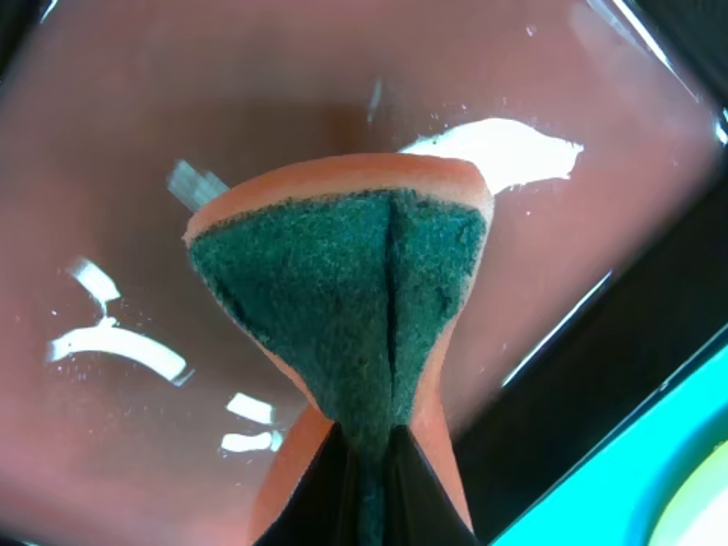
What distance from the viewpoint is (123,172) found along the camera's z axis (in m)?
0.135

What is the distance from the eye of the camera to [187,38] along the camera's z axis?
12.5cm

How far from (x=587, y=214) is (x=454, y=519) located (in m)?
0.120

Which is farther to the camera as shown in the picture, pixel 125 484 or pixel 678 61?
pixel 125 484

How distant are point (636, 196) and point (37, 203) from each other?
0.176 m

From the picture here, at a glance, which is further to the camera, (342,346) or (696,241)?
(696,241)

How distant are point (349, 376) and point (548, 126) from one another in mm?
99

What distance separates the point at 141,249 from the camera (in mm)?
143

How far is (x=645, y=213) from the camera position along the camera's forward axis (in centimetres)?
15.4

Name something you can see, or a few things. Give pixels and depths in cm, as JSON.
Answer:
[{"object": "folded sponge", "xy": [354, 288], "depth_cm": 8.9}]

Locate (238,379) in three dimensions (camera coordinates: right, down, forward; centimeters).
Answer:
(-4.1, 3.5, 16.2)

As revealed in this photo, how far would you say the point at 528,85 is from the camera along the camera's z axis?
13.7cm

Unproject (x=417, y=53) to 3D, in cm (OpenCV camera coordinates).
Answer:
(1.4, -5.9, 13.2)

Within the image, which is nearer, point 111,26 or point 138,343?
point 111,26

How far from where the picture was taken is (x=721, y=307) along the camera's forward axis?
0.129 meters

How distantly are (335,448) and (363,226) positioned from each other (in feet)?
0.125

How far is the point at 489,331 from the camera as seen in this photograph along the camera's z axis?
164 millimetres

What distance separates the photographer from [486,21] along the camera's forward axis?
0.130 meters
